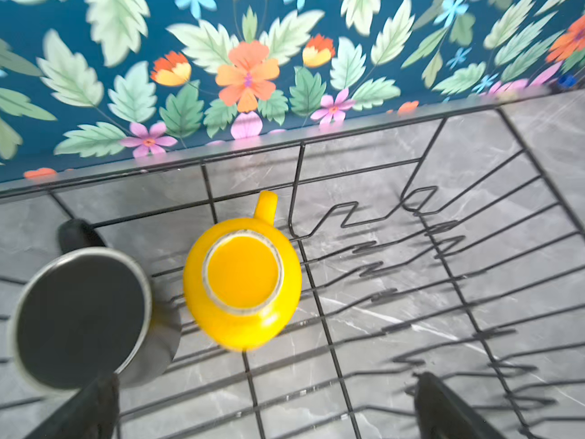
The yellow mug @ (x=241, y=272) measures 3 in across.
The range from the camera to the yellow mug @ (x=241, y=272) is 8 in.
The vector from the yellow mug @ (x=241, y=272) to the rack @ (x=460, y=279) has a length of 11 in.
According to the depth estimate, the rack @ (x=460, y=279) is 13 in from the camera.
